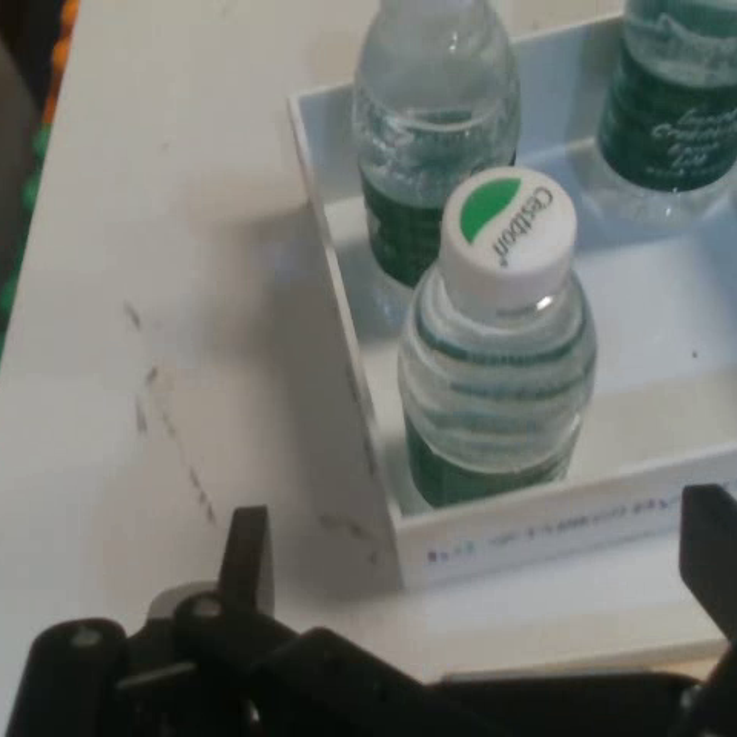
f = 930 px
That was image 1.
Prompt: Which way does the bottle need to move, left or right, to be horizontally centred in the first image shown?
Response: left

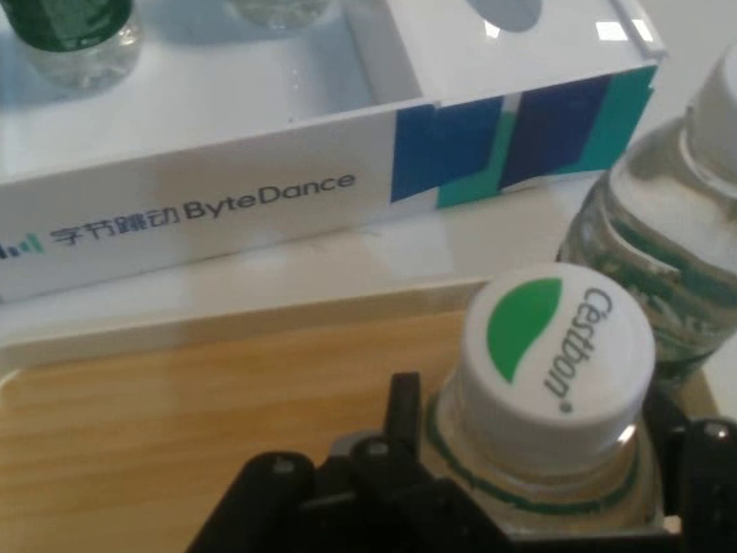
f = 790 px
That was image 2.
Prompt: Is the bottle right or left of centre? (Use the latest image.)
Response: right

